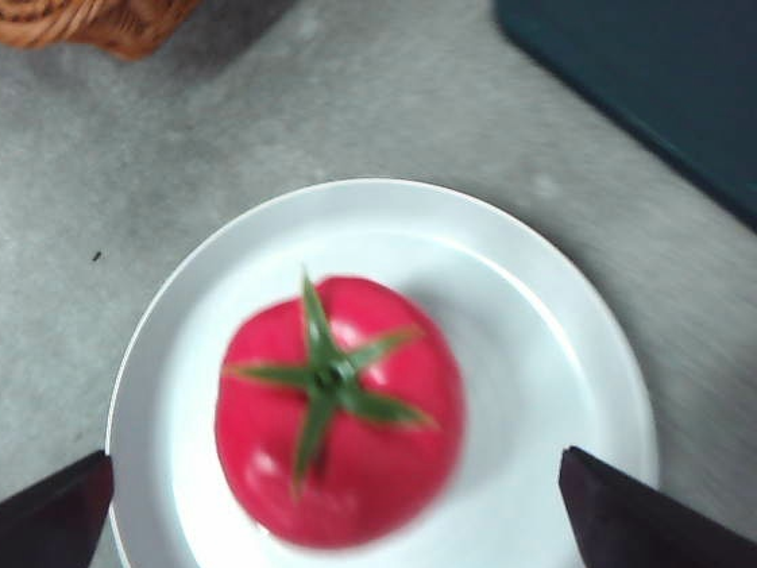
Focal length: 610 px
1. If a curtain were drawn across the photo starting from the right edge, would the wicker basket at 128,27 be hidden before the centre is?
no
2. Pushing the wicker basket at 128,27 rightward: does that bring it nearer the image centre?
yes
